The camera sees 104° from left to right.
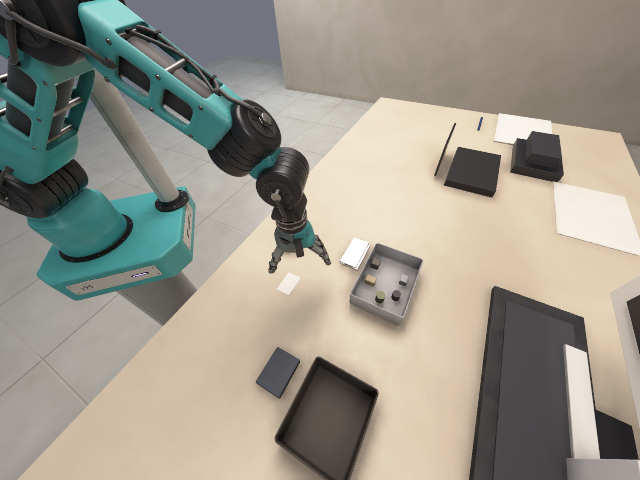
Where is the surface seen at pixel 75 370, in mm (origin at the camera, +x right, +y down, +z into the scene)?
(-1253, 669, 1274)

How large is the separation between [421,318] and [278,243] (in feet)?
1.260

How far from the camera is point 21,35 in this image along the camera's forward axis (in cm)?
25.2

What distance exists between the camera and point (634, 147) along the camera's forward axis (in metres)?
2.369

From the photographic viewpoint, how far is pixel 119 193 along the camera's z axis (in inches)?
88.11

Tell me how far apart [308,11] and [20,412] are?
412.6 cm

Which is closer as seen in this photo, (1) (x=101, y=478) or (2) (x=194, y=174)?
(1) (x=101, y=478)

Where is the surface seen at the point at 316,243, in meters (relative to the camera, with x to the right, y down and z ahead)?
(-0.007, 0.007, 0.529)

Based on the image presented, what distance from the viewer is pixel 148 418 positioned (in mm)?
484

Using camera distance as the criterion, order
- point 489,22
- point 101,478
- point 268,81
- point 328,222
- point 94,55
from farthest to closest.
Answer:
point 268,81 → point 489,22 → point 328,222 → point 101,478 → point 94,55

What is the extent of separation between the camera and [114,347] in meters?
1.342

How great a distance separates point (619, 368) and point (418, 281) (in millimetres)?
409

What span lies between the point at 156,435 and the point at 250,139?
0.561 metres

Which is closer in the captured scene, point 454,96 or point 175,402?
point 175,402

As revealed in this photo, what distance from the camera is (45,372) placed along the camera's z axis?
1274mm

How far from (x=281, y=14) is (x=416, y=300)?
3.924 m

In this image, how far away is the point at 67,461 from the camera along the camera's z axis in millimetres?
447

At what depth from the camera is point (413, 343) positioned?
1.818 feet

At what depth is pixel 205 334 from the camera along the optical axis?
0.587 meters

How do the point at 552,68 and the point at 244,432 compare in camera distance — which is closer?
the point at 244,432

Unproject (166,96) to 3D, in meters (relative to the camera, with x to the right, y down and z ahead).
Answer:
(-0.185, -0.173, 0.300)

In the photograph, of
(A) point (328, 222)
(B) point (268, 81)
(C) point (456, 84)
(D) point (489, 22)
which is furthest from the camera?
(B) point (268, 81)

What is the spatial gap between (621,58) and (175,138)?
429.0 centimetres
